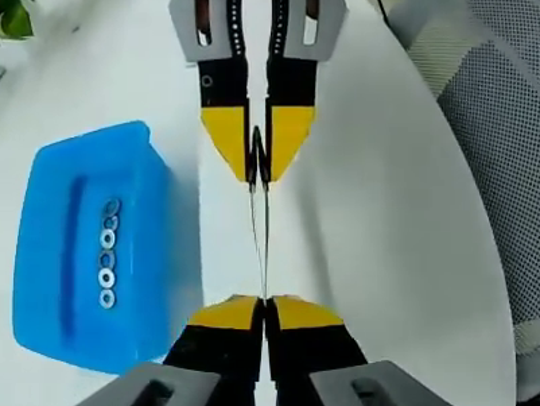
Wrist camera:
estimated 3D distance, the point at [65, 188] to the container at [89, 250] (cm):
6.7
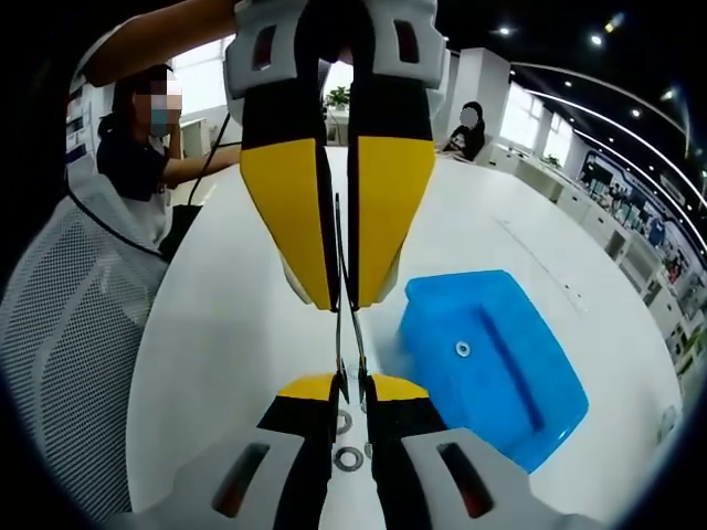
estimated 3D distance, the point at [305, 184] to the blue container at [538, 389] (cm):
23.8
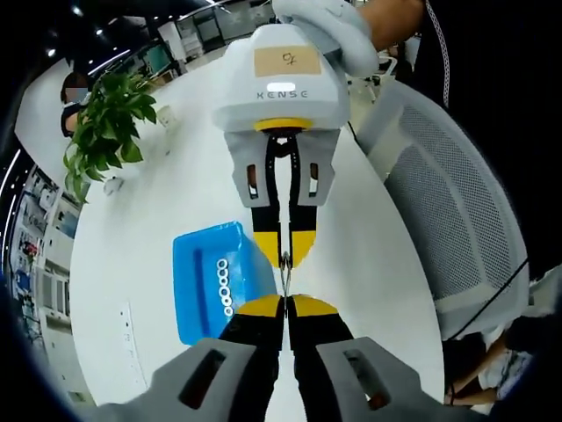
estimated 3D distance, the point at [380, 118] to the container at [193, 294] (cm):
45.8
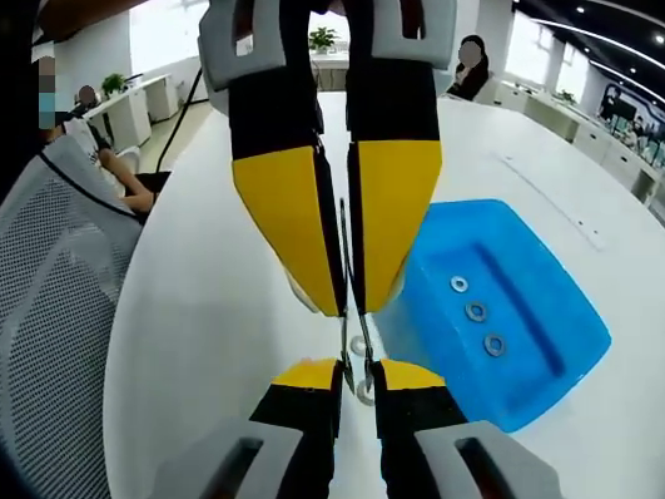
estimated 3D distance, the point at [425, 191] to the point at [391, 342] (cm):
13.9
